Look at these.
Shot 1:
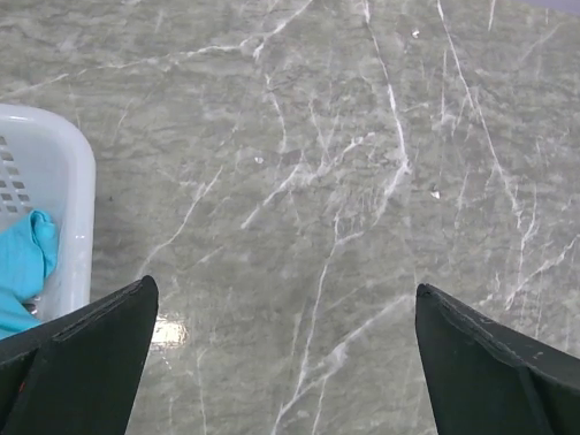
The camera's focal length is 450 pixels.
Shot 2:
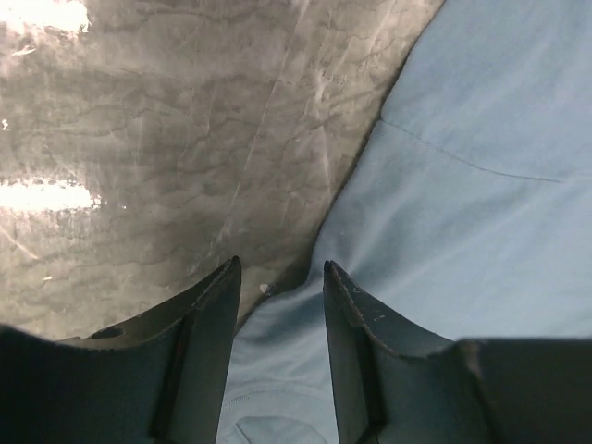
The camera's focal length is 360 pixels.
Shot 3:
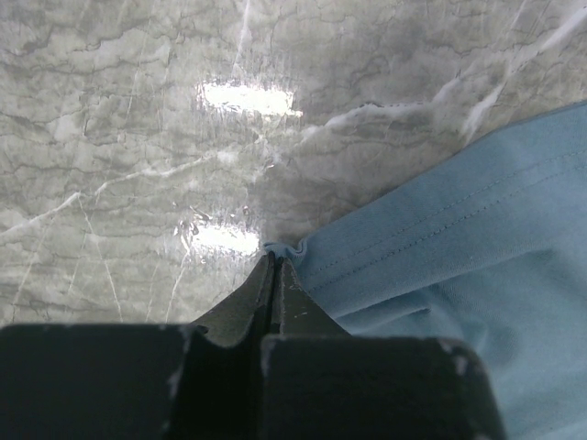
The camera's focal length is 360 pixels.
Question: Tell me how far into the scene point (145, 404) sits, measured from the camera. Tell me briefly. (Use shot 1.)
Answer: Looking through the camera, point (145, 404) is about 313 millimetres away.

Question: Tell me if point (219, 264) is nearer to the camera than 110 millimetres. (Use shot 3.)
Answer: No

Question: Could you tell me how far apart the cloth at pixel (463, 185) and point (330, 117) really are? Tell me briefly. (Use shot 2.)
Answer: The distance of the cloth at pixel (463, 185) from point (330, 117) is about 83 millimetres.

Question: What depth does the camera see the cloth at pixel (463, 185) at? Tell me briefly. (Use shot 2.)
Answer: The cloth at pixel (463, 185) sits 177 millimetres from the camera.

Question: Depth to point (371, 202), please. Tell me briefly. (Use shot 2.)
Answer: The estimated depth of point (371, 202) from the camera is 161 millimetres.

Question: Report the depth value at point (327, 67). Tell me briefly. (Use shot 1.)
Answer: From where the picture was taken, point (327, 67) is about 462 millimetres away.

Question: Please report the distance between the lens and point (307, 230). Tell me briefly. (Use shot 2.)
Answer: The distance from the camera to point (307, 230) is 157 millimetres.

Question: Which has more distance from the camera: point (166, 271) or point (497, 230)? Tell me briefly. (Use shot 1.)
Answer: Between point (166, 271) and point (497, 230), the one that lies farther from the camera is point (497, 230).

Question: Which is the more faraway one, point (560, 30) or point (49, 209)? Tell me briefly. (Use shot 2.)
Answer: Looking at point (560, 30) and point (49, 209), the one further back is point (560, 30).

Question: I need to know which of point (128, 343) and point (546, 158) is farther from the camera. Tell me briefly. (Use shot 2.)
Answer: Of the pair point (128, 343) and point (546, 158), the one farther out is point (546, 158).

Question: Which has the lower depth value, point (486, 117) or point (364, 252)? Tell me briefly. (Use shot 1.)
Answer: Weighing point (486, 117) against point (364, 252) for camera distance, the nearer is point (364, 252).

